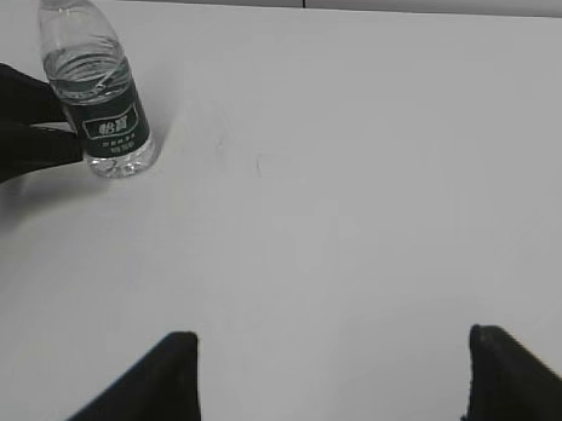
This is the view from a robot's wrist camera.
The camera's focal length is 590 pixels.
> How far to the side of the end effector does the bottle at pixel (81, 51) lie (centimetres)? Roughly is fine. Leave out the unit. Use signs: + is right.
-17
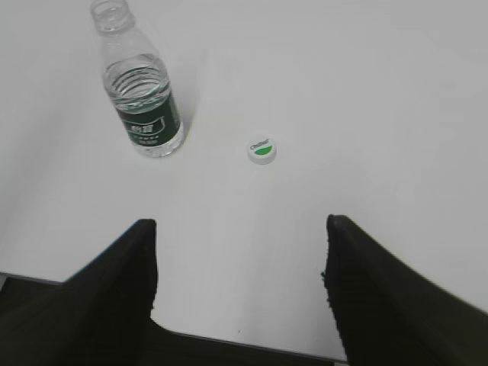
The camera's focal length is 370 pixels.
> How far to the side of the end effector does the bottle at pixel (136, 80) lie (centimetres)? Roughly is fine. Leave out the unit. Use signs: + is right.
-9
